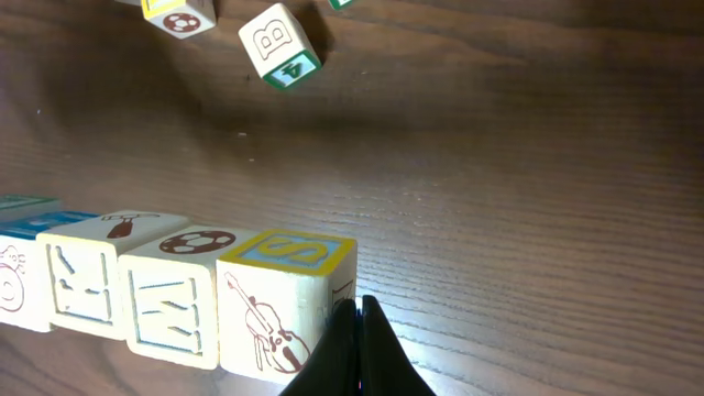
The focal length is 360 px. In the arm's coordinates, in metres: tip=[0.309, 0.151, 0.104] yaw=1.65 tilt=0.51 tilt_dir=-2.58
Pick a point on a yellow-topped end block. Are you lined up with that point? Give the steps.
Yellow-topped end block: pixel (279, 297)
Where the gripper would land: (398, 261)
Error right in the image ≈ -0.013 m
Error up in the image ≈ 0.010 m, ignoring height (the point only appears below the landing spot because of the viewpoint)
Image right, in the arm's axes = (cos(yaw), sin(yaw)) = (cos(1.65), sin(1.65)) = (-0.079, 0.997)
Image up, in the arm's axes = (-sin(yaw), cos(yaw)) = (-0.997, -0.079)
Move = error right * image right + error up * image up = -0.013 * (-0.079, 0.997) + 0.010 * (-0.997, -0.079) = (-0.009, -0.014) m
Goal = tip + move = (0.309, 0.151) + (-0.009, -0.014) = (0.300, 0.137) m
Length of the move = sqrt((-0.009)^2 + (-0.014)^2) = 0.017 m
Lined up (within 0.02 m)? 0.017 < 0.02, so yes
